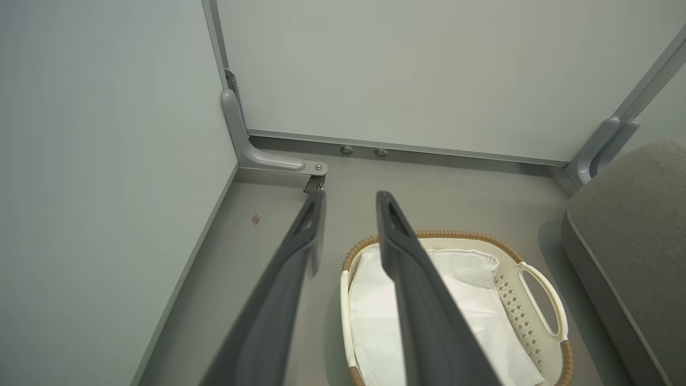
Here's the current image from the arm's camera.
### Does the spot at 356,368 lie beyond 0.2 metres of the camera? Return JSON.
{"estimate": true}

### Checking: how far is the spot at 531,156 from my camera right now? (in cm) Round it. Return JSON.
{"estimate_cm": 73}

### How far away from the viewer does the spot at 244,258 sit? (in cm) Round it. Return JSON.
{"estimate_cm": 53}

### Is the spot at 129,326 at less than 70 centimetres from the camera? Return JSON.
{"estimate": true}

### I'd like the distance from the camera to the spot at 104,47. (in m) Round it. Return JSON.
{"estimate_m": 0.23}

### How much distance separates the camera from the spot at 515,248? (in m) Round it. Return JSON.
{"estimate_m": 0.61}

